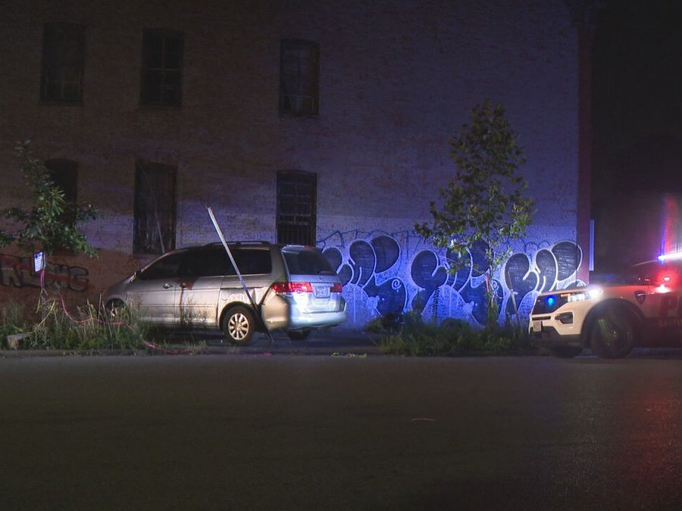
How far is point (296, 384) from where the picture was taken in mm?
9410

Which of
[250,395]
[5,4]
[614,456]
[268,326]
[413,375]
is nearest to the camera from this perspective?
[614,456]

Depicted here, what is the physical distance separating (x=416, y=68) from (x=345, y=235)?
4753 mm

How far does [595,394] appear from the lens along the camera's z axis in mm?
8623

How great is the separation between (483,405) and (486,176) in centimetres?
903

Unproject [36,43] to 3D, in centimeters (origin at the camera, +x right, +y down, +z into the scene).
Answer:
(-716, -500, 1869)

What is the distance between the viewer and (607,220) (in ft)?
183

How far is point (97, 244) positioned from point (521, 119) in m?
11.2

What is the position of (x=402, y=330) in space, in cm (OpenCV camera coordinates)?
(124, 152, 1571)

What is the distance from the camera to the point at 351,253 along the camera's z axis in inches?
755

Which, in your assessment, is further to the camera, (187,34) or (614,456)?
(187,34)

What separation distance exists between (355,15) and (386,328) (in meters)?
7.93

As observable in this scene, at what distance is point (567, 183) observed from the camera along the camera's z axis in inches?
807

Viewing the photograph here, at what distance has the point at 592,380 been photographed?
9.82m

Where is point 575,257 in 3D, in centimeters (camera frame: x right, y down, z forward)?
(629, 4, 2050)

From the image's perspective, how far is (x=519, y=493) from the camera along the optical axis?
15.9ft

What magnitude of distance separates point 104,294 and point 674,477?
13471 millimetres

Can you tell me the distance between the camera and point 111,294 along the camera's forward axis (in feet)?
51.4

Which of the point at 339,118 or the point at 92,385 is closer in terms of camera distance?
the point at 92,385

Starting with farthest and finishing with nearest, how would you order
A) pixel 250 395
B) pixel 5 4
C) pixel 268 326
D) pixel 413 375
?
pixel 5 4 → pixel 268 326 → pixel 413 375 → pixel 250 395

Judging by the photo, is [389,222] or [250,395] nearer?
[250,395]

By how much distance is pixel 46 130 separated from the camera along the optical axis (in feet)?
61.1

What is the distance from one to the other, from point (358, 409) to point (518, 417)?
1585 mm
